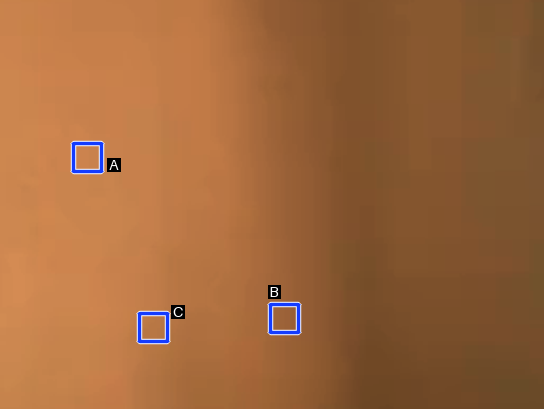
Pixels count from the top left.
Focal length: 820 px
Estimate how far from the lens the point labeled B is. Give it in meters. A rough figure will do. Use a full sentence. The image puts the point labeled B at a depth of 0.55m.
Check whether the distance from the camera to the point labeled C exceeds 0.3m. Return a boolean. True
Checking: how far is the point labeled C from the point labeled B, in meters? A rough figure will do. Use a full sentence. As the crow flies, the point labeled C to the point labeled B is 0.09m.
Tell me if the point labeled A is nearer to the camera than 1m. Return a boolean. True
